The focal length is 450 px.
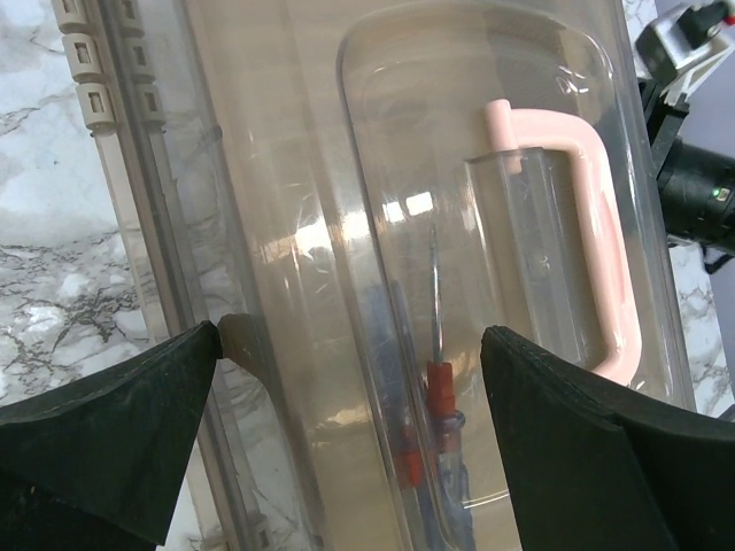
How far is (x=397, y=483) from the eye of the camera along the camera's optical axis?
14.8cm

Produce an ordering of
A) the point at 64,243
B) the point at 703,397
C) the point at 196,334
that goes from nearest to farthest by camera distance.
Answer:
the point at 196,334, the point at 64,243, the point at 703,397

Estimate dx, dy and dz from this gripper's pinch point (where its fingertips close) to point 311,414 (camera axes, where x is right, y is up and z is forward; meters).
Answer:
(-0.012, -0.023, -0.011)

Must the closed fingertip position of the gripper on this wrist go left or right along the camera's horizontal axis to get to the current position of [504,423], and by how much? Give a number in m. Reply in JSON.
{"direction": "right", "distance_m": 0.044}

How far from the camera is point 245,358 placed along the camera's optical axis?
0.143m

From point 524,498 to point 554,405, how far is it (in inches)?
1.35

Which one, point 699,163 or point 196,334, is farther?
point 699,163

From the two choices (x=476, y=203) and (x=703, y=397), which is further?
(x=703, y=397)

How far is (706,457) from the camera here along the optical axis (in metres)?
0.053

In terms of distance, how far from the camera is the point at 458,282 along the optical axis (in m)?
0.161

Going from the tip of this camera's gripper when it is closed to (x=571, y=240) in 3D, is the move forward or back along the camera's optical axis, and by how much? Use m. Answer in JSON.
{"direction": "forward", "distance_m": 0.022}

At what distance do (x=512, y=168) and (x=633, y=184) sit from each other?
0.200 ft

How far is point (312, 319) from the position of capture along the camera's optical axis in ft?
0.458

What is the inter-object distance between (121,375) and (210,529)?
24.5 cm

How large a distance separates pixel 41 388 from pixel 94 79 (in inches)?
7.44

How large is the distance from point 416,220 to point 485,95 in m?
0.059

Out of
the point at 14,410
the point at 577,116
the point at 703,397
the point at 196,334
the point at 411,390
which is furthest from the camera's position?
the point at 703,397

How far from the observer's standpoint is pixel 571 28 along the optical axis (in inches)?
6.90

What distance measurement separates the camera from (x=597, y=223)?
0.563 ft

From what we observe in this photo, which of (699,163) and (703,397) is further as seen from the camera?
(703,397)

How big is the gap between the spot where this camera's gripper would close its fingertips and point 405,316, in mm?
23

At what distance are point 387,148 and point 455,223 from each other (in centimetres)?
3.6

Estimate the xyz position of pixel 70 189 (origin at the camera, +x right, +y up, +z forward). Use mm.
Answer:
(-178, 54, 265)

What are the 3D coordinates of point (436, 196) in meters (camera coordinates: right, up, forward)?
(0.024, 0.030, 0.163)

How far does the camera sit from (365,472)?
0.143 metres

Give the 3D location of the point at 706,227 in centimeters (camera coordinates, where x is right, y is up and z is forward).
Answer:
(21.4, 3.4, 28.3)

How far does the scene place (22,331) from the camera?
25.1cm
